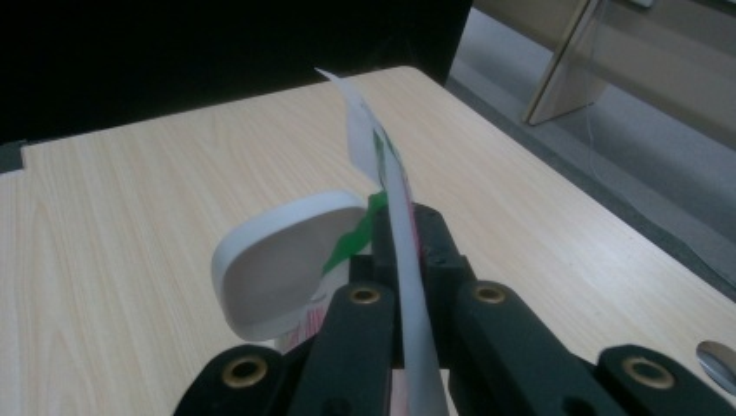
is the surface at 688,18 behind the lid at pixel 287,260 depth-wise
yes
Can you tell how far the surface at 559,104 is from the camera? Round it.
about 173 centimeters
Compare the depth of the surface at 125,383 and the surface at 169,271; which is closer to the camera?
the surface at 125,383
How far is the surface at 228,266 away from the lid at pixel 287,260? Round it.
about 3 centimeters
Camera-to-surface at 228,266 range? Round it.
about 14 centimeters
